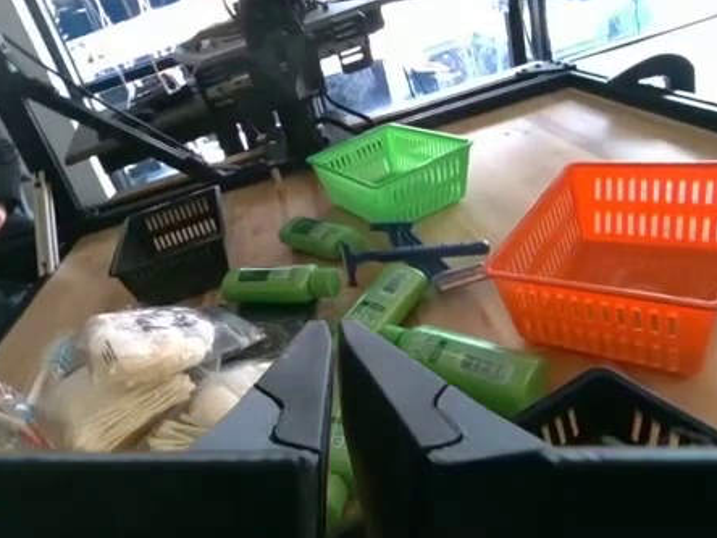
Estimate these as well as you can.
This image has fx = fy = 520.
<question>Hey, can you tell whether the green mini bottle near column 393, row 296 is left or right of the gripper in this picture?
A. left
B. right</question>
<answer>B.</answer>
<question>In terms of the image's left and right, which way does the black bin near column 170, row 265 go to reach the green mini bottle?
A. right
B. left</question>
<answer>A.</answer>
